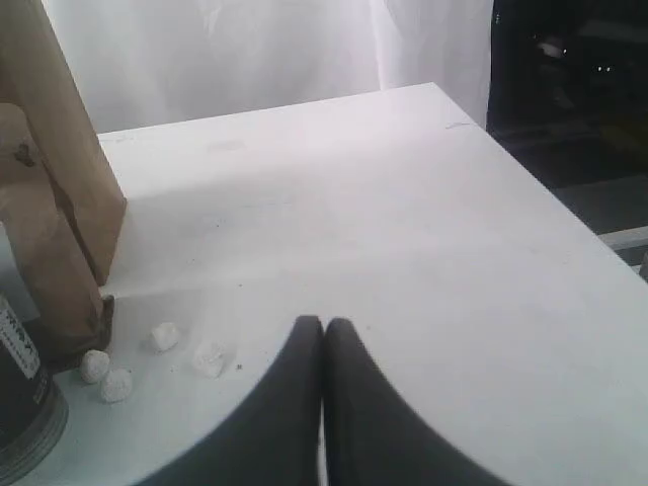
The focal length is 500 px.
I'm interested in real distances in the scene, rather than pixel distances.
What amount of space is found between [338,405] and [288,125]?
62.5 cm

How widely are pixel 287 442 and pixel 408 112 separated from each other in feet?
2.10

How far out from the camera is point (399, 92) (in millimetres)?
735

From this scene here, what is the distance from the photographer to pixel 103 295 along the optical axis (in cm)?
42.0

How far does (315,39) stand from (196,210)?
36.6cm

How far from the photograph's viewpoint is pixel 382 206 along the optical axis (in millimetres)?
486

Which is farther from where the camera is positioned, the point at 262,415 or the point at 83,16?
the point at 83,16

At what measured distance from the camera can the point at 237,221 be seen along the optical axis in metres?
0.49

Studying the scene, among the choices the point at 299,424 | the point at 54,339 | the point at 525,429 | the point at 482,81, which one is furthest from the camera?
the point at 482,81

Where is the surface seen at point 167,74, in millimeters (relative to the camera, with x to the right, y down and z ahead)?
(-230, -217, 743)

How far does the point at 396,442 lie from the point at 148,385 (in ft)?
1.00

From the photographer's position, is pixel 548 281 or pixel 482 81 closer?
pixel 548 281

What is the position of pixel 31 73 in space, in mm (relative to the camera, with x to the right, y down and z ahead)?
(-196, -100, 339)

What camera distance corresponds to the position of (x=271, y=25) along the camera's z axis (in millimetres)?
729

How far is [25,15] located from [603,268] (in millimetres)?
450

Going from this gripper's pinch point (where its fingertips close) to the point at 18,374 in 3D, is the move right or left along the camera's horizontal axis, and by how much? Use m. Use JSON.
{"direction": "left", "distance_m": 0.164}

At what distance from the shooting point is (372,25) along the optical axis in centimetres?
75.0

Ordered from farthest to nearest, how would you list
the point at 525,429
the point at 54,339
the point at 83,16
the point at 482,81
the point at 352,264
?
the point at 482,81 → the point at 83,16 → the point at 352,264 → the point at 54,339 → the point at 525,429

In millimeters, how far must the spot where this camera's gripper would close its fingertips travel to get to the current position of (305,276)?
290

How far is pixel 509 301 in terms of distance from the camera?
1.180ft

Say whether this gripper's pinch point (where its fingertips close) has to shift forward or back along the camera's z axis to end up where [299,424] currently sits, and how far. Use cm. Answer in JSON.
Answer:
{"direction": "back", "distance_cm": 4.8}

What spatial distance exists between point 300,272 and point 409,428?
34.4 cm

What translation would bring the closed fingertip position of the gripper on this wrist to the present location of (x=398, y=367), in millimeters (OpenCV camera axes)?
(49, 62, 203)

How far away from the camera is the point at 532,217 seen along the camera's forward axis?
441mm

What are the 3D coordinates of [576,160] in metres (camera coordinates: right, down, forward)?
(0.896, -0.215, 1.779)

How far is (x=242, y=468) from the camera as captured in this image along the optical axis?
0.196 ft

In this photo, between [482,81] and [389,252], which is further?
[482,81]
